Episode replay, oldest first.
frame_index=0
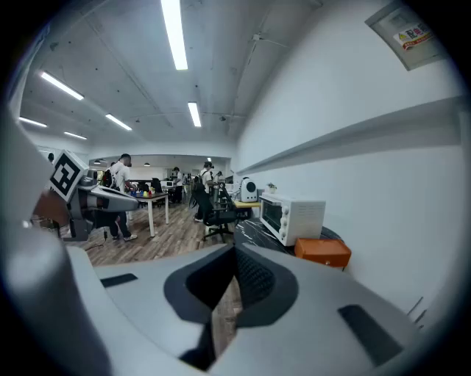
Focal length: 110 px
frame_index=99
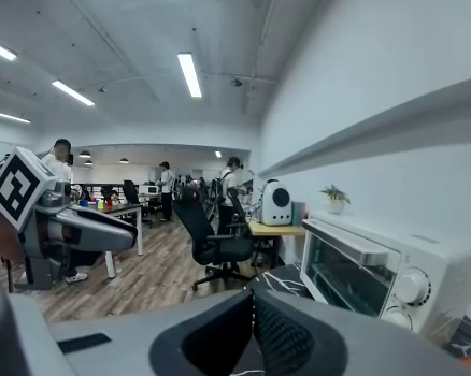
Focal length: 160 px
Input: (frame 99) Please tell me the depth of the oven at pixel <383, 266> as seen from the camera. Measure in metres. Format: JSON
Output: {"value_m": 0.18}
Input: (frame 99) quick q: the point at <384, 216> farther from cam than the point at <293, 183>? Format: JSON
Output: {"value": false}
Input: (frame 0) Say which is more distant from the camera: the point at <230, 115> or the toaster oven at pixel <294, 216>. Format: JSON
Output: {"value": "point at <230, 115>"}
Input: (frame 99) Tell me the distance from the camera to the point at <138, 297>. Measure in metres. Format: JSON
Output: {"value_m": 1.25}
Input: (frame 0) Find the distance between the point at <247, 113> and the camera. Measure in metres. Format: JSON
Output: {"value_m": 2.95}
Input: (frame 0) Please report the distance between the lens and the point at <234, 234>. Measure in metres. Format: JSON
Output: {"value_m": 0.73}
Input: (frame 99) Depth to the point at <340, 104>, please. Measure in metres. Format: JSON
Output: {"value_m": 0.93}
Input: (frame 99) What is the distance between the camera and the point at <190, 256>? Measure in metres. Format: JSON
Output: {"value_m": 2.34}
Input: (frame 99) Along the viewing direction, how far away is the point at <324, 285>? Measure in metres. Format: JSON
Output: {"value_m": 0.36}
